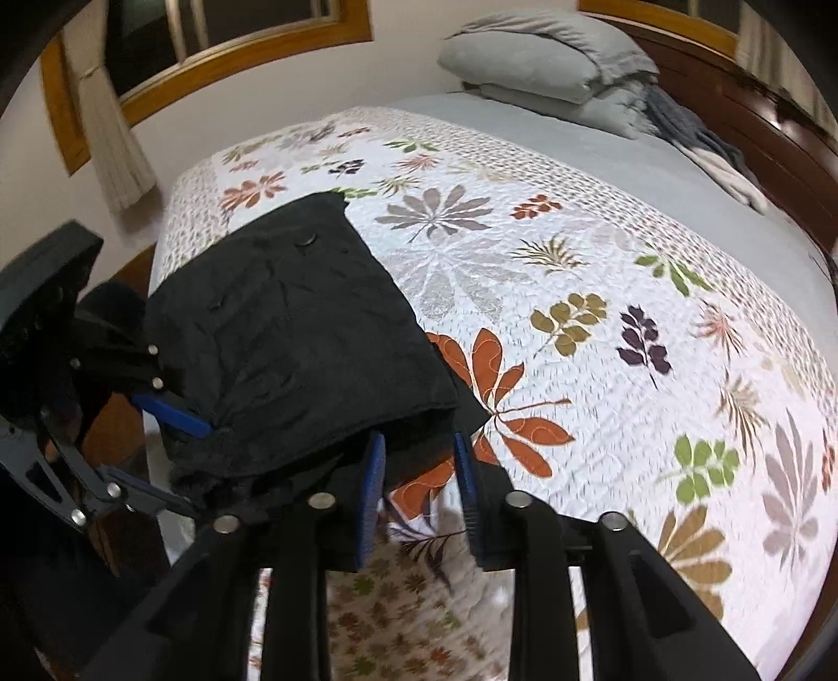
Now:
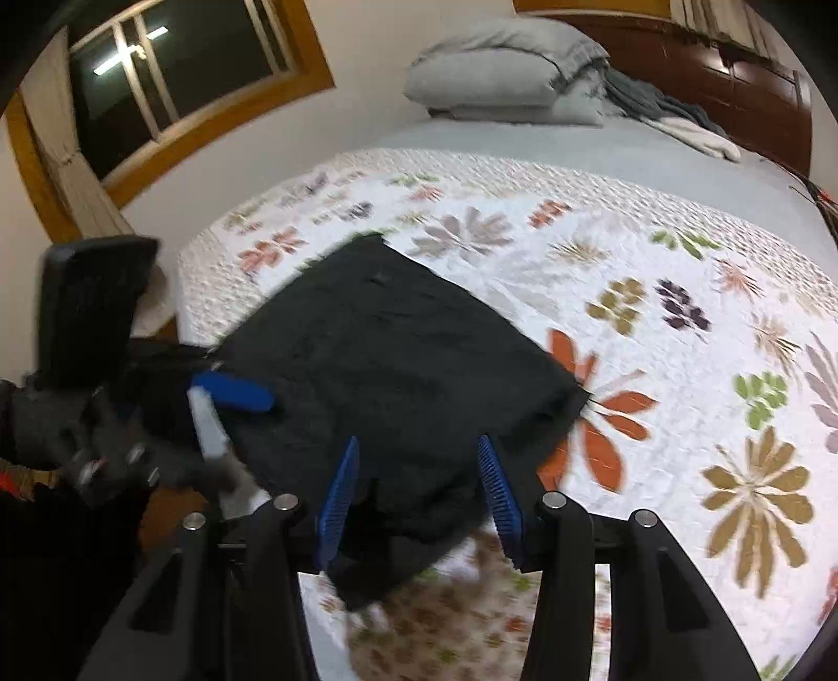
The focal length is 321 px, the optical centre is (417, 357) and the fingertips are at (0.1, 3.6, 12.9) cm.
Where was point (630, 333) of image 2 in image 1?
[572, 355]
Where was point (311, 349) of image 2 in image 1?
[227, 304]
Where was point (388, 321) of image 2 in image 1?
[289, 292]
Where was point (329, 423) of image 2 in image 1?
[218, 379]
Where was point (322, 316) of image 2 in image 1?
[247, 272]
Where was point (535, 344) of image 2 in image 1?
[445, 345]
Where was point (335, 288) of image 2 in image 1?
[270, 245]
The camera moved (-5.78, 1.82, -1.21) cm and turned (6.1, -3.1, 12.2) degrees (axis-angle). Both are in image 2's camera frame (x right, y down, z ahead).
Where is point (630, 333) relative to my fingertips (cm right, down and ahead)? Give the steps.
In image 1: (572, 355)
Lens distortion: too large to triangulate
Depth by eye ≈ 25.7 cm
Right of the camera ≈ 20.2 cm
Down from the camera ≈ -2.3 cm
From the fingertips = (right, down, depth) − fingertips = (20.2, -2.3, 25.7) − (0.1, 3.6, 12.9) = (20.1, -5.9, 12.8) cm
Between the fingers? no
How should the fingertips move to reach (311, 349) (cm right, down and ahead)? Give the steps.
In image 1: (227, 304)
Lens distortion: too large to triangulate
Depth by eye ≈ 23.9 cm
Right of the camera ≈ -8.2 cm
Down from the camera ≈ -0.6 cm
From the fingertips = (right, down, depth) − fingertips = (-8.2, -0.6, 23.9) − (0.1, 3.6, 12.9) = (-8.3, -4.2, 11.0) cm
Between the fingers? no
